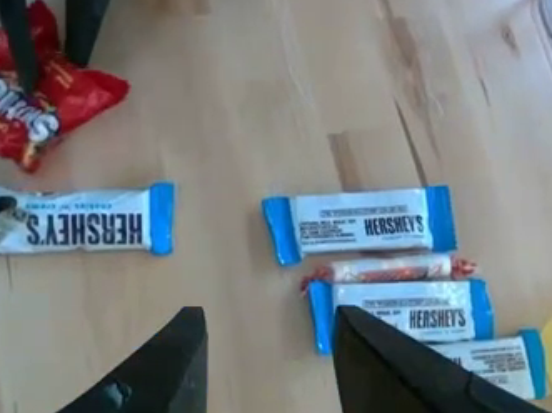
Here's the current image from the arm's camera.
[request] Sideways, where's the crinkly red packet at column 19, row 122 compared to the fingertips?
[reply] 10.8 centimeters to the left.
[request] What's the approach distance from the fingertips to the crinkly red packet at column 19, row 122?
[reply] Roughly 15.4 centimeters ahead of the tips.
